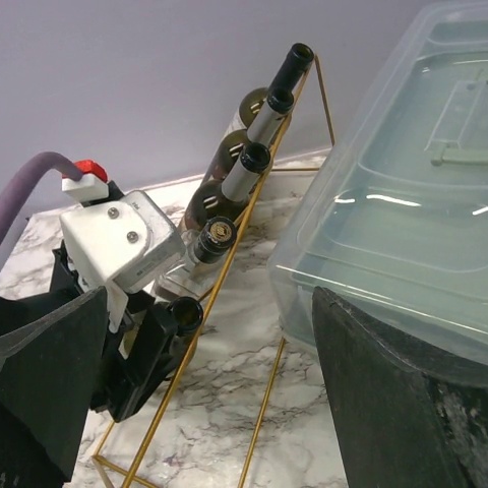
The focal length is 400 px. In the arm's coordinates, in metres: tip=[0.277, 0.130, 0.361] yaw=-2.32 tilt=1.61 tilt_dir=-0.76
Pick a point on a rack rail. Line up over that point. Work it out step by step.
Rack rail: pixel (185, 356)
Spot straight below the gripper: (302, 419)
Error right in the picture ≈ -0.084 m
Error up in the picture ≈ 0.058 m
Picture right, in the arm's axes = (cos(yaw), sin(yaw)) = (cos(-2.32), sin(-2.32)) = (-0.681, -0.732)
Picture up, in the arm's axes = (-sin(yaw), cos(yaw)) = (0.732, -0.681)
Move = error right * picture right + error up * picture up = -0.084 * (-0.681, -0.732) + 0.058 * (0.732, -0.681) = (0.100, 0.022) m
New position = tip + move = (0.277, 0.130) + (0.100, 0.022) = (0.377, 0.152) m
Length of the move = sqrt(0.100^2 + 0.022^2) = 0.102 m
Lined up before the move (within 0.02 m)? 0.102 >= 0.02, so no
